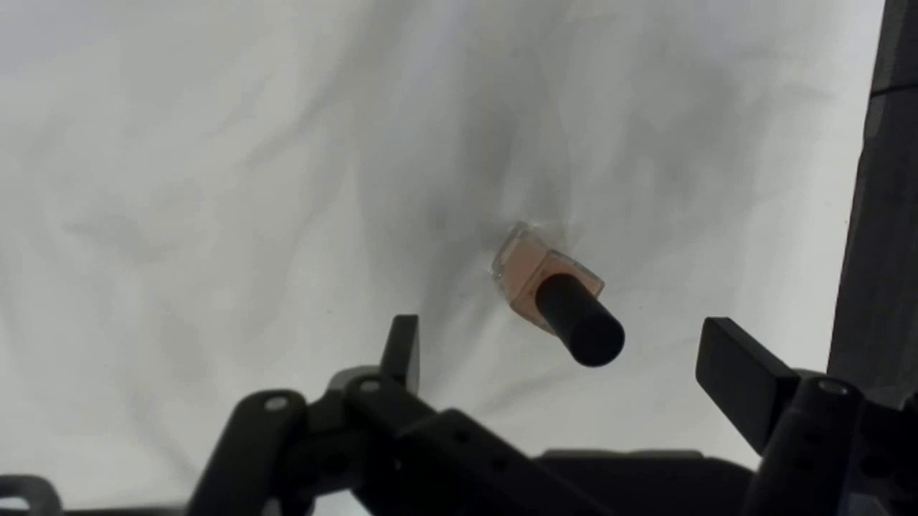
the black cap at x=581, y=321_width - 1.7 centimeters.
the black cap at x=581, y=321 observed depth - 16.3 centimeters.
